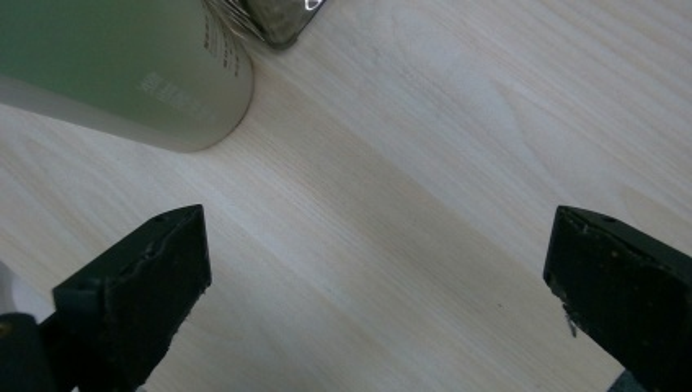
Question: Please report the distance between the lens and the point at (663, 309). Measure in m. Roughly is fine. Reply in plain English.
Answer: Relative to the camera, the point at (663, 309) sits at a depth of 0.06 metres.

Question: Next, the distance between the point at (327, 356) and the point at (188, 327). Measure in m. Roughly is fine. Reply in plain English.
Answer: The distance from the point at (327, 356) to the point at (188, 327) is 0.08 metres.

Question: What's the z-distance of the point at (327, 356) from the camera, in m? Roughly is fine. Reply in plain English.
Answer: The depth at the point at (327, 356) is 0.20 metres.

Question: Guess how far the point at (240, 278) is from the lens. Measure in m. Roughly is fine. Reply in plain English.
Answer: The point at (240, 278) sits 0.20 metres from the camera.

